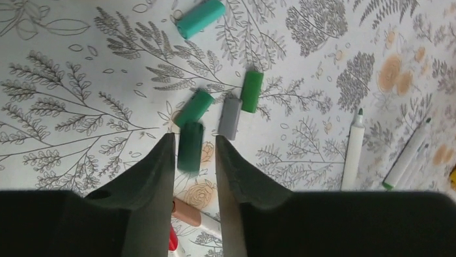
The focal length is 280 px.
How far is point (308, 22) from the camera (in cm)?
22.5
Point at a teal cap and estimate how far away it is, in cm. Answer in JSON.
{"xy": [200, 18], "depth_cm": 16.9}
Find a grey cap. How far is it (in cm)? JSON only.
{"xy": [228, 118], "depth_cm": 20.7}
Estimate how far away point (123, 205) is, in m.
0.063
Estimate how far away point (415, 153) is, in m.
0.386
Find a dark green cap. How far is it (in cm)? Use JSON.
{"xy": [189, 147], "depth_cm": 18.1}
